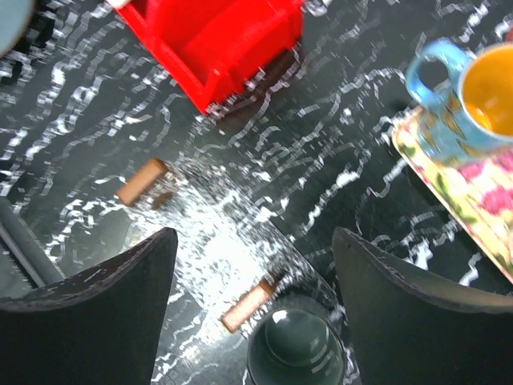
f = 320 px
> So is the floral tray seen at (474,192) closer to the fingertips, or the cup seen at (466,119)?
cup
